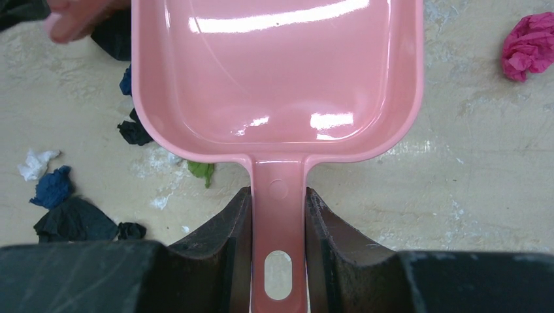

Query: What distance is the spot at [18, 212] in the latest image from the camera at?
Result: 381 mm
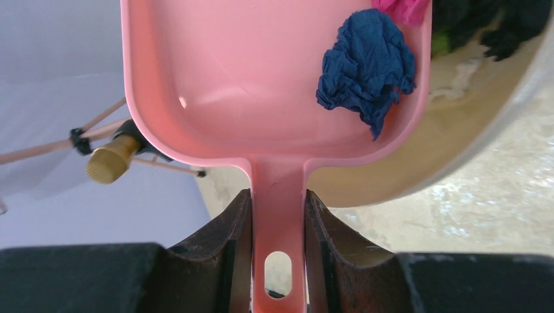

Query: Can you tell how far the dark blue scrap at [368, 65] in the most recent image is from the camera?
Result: 134 mm
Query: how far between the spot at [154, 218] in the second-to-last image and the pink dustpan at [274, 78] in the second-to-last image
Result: 271 mm
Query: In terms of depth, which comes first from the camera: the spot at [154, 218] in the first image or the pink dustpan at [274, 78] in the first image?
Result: the pink dustpan at [274, 78] in the first image
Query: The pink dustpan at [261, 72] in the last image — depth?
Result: 147 mm
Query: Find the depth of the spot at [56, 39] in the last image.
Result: 619 mm
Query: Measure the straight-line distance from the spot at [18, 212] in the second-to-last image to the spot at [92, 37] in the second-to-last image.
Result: 257 mm
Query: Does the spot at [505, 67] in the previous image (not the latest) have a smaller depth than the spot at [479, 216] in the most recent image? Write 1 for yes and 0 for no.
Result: 1
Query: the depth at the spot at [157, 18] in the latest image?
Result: 140 mm
